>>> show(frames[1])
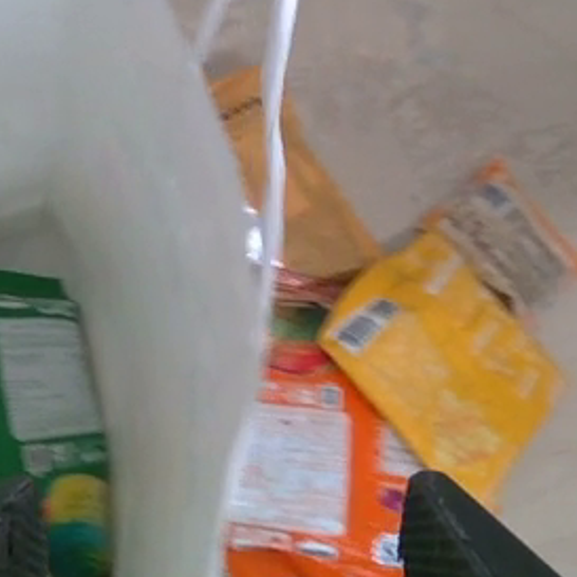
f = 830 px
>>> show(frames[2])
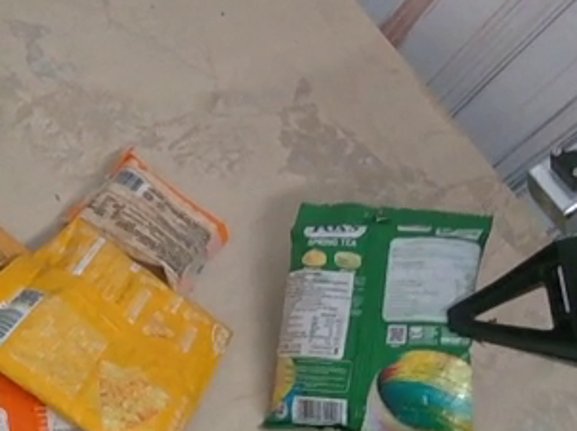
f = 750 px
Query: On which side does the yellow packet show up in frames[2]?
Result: left
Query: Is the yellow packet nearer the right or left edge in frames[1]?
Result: right
